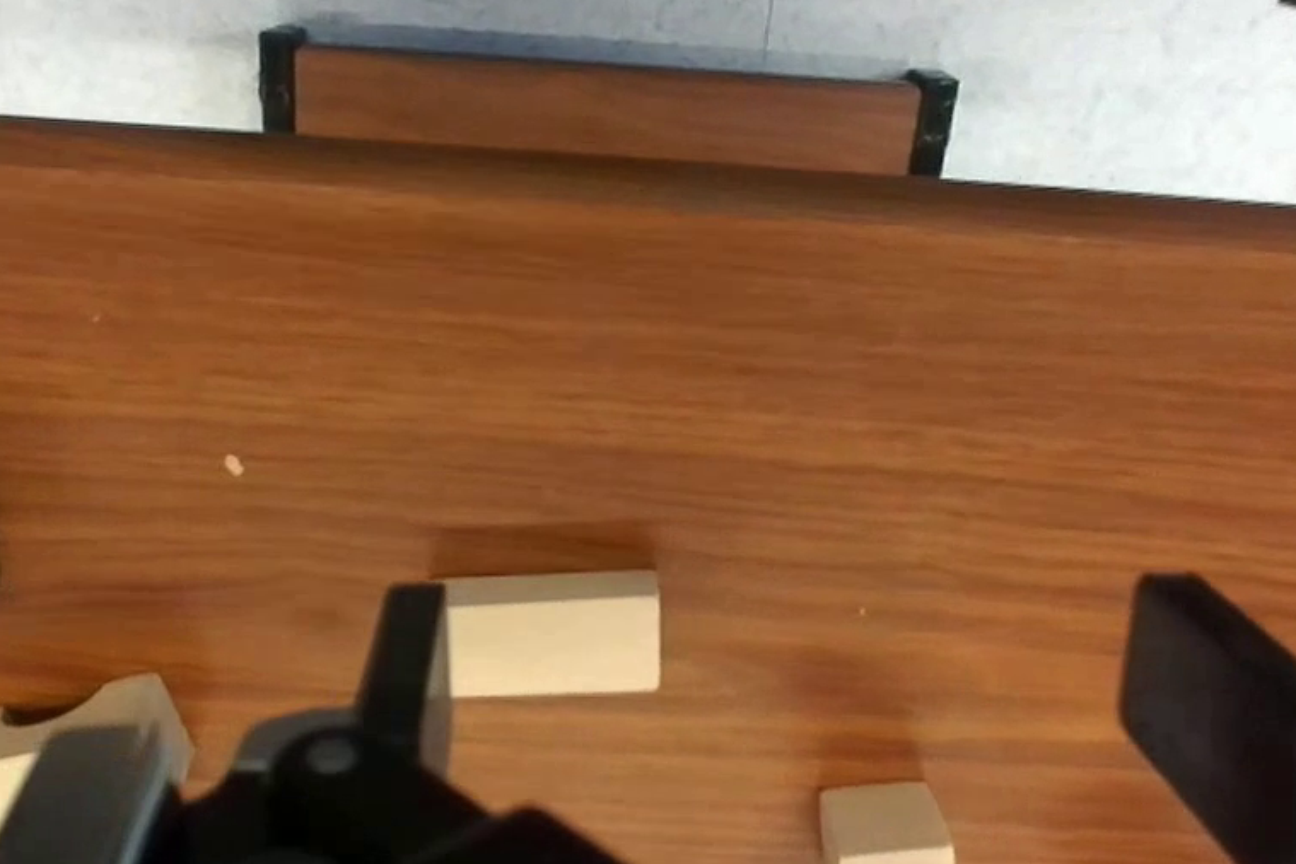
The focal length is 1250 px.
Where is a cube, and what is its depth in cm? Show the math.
Location: (888, 834)
Opposite edges: (822, 841), (951, 841)
Apparent size = 951 - 822 = 129 px
Physical size ≈ 3.4 cm
Depth = focal length · physical size / apparent size = 1250 · 3.4 / 129 = 32.9 cm
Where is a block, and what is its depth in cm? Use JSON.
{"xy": [552, 636], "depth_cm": 32.7}
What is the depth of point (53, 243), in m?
0.301
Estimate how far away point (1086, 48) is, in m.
1.033
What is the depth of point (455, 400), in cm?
31.3
